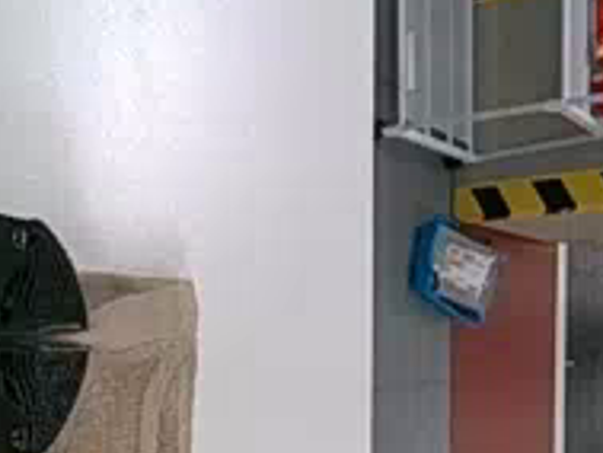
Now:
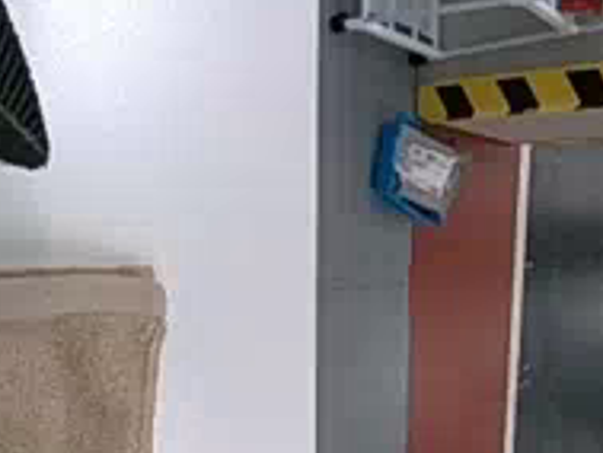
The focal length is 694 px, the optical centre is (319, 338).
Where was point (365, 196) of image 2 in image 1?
[405, 296]
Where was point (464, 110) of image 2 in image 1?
[500, 210]
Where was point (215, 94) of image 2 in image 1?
[273, 197]
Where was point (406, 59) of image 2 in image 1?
[442, 162]
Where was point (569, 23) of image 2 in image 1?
out of view
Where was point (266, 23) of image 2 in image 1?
[324, 127]
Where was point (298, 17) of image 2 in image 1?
[356, 121]
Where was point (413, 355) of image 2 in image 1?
out of view
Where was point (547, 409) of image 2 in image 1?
out of view
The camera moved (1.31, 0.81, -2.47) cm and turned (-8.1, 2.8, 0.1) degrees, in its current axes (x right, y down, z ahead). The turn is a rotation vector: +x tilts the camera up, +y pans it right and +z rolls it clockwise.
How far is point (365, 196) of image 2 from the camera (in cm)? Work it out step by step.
In image 1: (405, 296)
Lens distortion: small
With the camera's turn undone = (405, 296) rotated by (8.1, -2.8, -0.1) degrees = (372, 196)
Disparity in x = 372 - 365 = 7 px, too small to triangulate
Estimated depth ≈ 188.8 cm
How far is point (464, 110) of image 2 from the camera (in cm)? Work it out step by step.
In image 1: (500, 210)
Lens distortion: small
With the camera's turn undone = (500, 210) rotated by (8.1, -2.8, -0.1) degrees = (470, 107)
Disparity in x = 470 - 464 = 6 px, too small to triangulate
Estimated depth ≈ 198.1 cm
